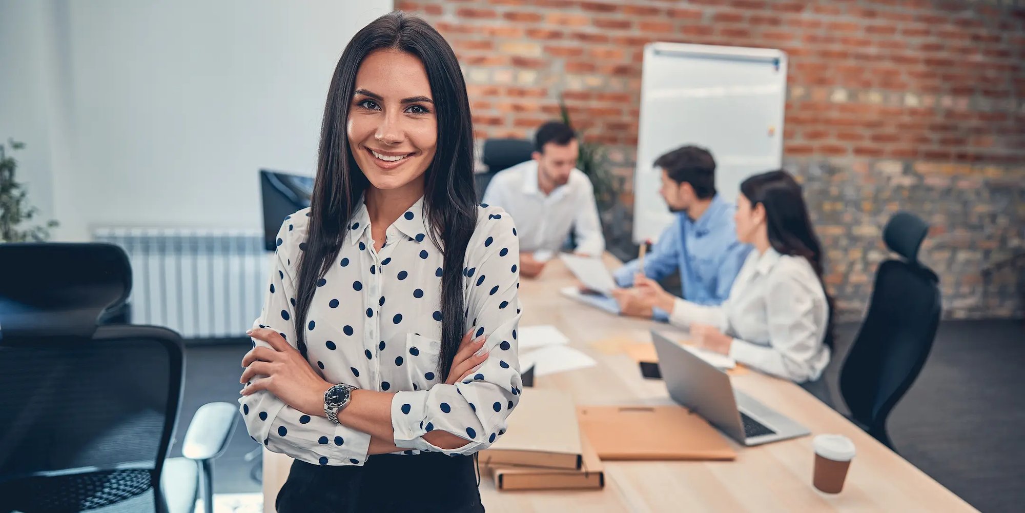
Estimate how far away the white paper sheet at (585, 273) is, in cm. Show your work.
Edges: (567, 253), (609, 295)
Actual size ≈ 23.9 cm
Size in pixels = √((609 - 567)² + (295 - 253)²) = 59 px
Focal length ≈ 700 px
Depth = focal length · actual size / size in pixels = 700 · 23.9 / 59 = 283.6 cm
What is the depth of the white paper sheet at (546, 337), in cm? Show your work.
Edges: (518, 344), (567, 338)
Actual size ≈ 16.4 cm
Size in pixels = √((567 - 518)² + (344 - 338)²) = 49 px
Depth = focal length · actual size / size in pixels = 700 · 16.4 / 49 = 234.3 cm
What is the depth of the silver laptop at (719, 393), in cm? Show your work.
Edges: (650, 332), (807, 435)
Actual size ≈ 43.8 cm
Size in pixels = √((807 - 650)² + (435 - 332)²) = 188 px
Depth = focal length · actual size / size in pixels = 700 · 43.8 / 188 = 163.1 cm
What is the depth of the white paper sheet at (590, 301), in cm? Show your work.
Edges: (561, 288), (620, 309)
Actual size ≈ 24.6 cm
Size in pixels = √((620 - 561)² + (309 - 288)²) = 63 px
Depth = focal length · actual size / size in pixels = 700 · 24.6 / 63 = 273.3 cm
